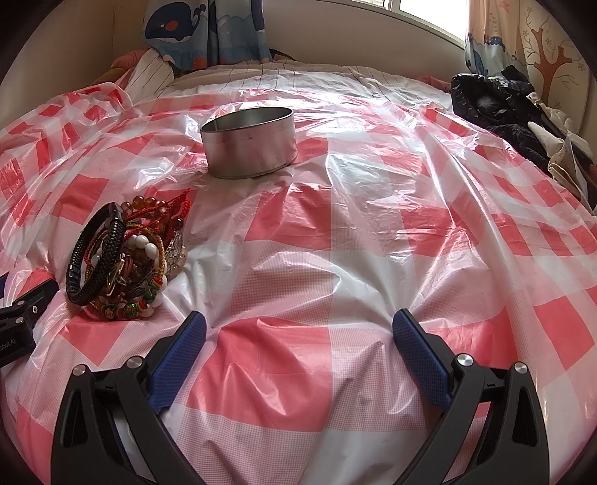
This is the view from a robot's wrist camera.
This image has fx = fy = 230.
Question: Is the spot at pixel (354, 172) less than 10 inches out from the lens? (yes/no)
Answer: yes

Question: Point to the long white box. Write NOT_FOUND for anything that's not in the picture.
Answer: NOT_FOUND

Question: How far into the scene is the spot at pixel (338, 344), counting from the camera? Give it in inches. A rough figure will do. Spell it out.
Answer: four inches

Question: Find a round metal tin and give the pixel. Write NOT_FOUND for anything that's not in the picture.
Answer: (249, 141)

